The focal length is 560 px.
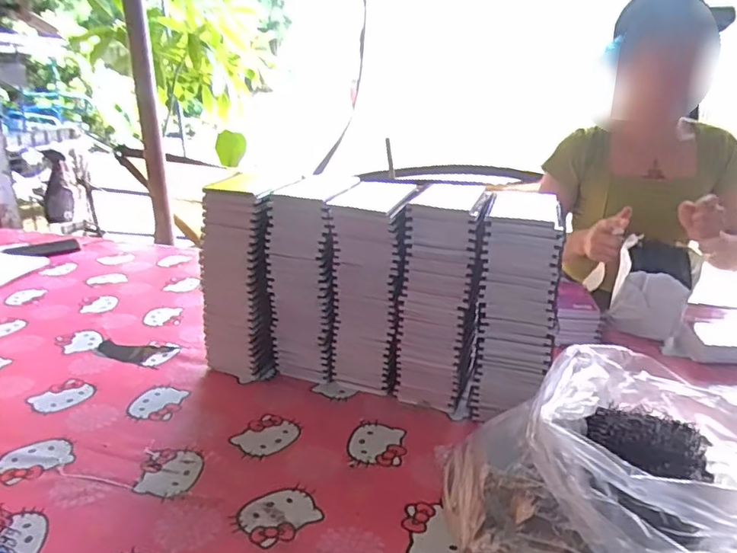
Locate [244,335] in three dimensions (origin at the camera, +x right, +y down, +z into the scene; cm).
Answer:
(-18.5, 8.7, 83.3)

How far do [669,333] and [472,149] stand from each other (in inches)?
40.56

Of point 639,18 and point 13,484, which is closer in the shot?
point 13,484

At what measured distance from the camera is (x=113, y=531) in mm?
586

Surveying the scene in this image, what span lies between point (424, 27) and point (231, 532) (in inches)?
62.86

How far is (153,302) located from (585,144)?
99.0cm

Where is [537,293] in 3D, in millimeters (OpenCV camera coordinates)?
(205, 21, 683)

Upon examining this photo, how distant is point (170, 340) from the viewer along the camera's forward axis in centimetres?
98.3

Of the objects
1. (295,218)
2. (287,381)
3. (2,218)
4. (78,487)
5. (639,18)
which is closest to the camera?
(78,487)

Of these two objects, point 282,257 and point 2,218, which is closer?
point 282,257

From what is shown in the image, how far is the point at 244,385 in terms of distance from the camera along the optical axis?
0.837 meters

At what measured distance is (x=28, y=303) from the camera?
3.681 feet

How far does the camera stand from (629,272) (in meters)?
0.974

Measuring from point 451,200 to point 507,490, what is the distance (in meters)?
0.370

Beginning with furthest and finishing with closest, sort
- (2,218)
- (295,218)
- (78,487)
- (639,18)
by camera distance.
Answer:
(2,218), (639,18), (295,218), (78,487)

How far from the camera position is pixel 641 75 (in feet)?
3.928

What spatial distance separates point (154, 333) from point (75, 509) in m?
0.412

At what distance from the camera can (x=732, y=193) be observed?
3.963 feet

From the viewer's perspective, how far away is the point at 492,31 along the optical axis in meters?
1.762

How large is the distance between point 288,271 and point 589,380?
44.9cm

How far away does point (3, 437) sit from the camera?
733 millimetres

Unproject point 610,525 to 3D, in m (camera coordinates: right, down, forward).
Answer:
(0.188, 0.192, 0.435)

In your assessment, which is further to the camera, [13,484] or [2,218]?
[2,218]
